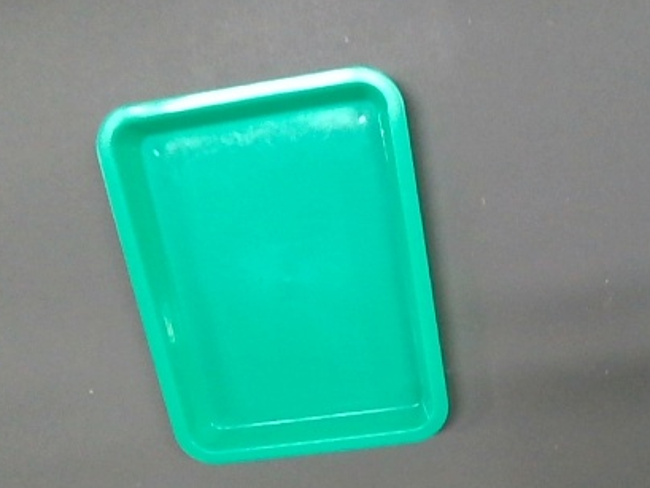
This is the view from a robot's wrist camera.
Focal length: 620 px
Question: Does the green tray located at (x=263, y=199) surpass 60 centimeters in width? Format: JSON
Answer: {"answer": false}

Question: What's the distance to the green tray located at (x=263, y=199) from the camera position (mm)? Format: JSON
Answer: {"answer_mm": 549}

